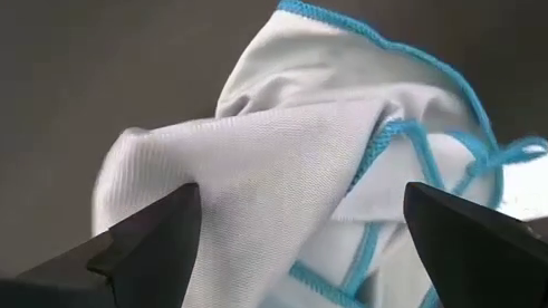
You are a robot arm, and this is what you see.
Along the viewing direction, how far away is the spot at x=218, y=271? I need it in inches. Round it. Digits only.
5
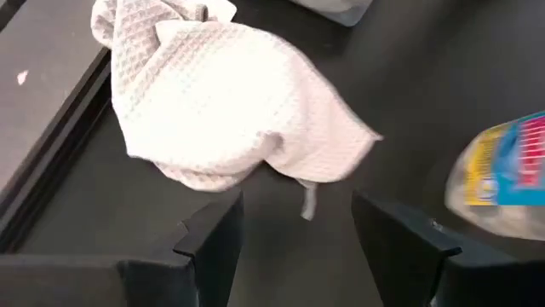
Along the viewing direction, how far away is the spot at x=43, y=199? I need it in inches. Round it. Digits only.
10
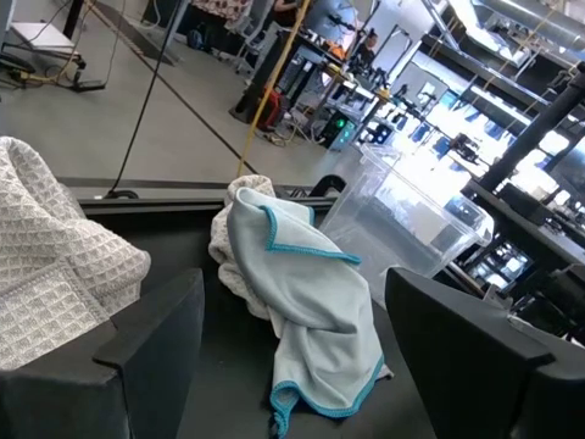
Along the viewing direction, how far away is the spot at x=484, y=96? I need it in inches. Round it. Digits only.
170
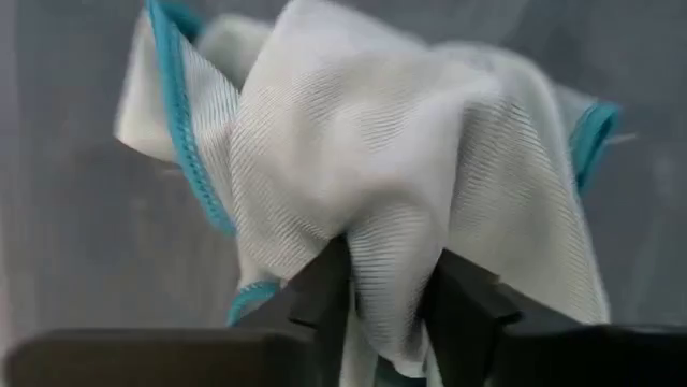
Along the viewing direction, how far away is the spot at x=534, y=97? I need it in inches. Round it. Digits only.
4
